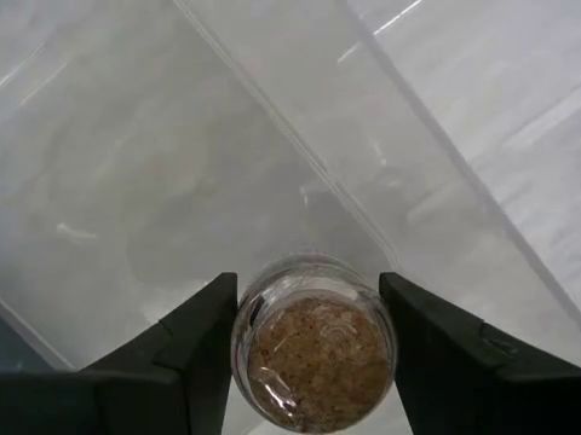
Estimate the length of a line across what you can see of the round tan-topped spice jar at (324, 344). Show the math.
Actual span ≈ 3.3 cm
Endpoints: (233, 344), (395, 344)
Span in the image = 395 − 233 = 162 px
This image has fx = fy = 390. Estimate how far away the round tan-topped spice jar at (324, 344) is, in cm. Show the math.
Depth = focal length × actual span ÷ span in the image = 390 × 3.3 ÷ 162 = 7.9 cm
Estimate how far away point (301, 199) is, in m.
0.142
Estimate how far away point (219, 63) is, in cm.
13.3
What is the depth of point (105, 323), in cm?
14.8
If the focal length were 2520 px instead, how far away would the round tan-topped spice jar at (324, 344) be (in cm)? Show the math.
Depth = focal length × actual span ÷ span in the image = 2520 × 3.3 ÷ 162 = 51.3 cm
